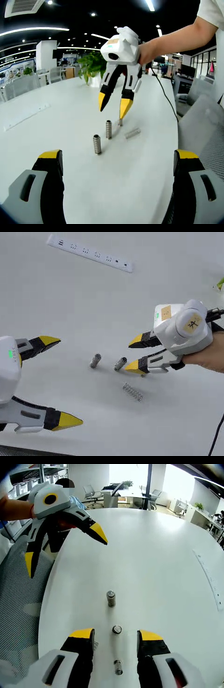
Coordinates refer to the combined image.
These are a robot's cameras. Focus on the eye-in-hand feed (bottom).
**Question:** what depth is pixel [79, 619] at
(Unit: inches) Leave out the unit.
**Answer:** 7.6

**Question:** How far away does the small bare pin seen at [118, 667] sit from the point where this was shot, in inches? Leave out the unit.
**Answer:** 5.3

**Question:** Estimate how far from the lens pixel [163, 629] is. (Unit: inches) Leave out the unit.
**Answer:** 7.0

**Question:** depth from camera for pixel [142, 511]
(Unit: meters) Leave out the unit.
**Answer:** 0.553

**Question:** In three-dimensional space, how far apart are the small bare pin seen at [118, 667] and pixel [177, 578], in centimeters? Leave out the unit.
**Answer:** 28.2

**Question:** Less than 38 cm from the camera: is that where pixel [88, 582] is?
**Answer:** yes

